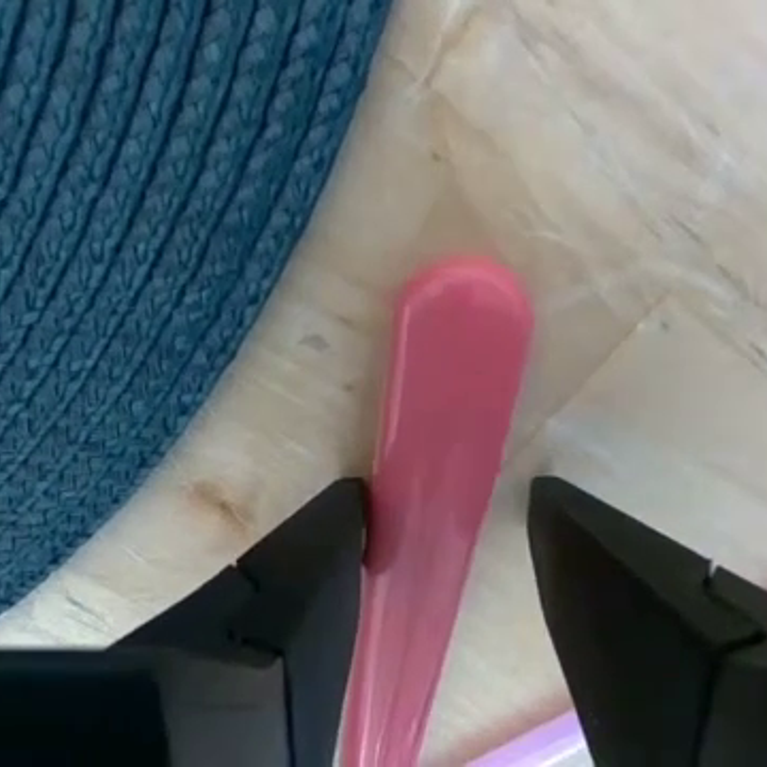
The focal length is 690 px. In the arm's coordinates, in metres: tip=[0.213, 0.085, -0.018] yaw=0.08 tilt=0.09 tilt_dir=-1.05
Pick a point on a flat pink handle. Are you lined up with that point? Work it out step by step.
Flat pink handle: pixel (454, 363)
Where the gripper would land: (442, 505)
Offset right in the picture ≈ -0.001 m
Offset up in the picture ≈ 0.028 m
Picture right, in the arm's axes = (cos(yaw), sin(yaw)) = (cos(0.08), sin(0.08)) = (0.997, 0.080)
Picture up, in the arm's axes = (-sin(yaw), cos(yaw)) = (-0.080, 0.997)
Move = offset right * picture right + offset up * picture up = -0.001 * (0.997, 0.080) + 0.028 * (-0.080, 0.997) = (-0.003, 0.028) m
Target = tip + move = (0.213, 0.085) + (-0.003, 0.028) = (0.210, 0.113) m
Length of the move = sqrt((-0.003)^2 + 0.028^2) = 0.028 m
Lined up (within 0.02 m)? 0.028 >= 0.02, so no
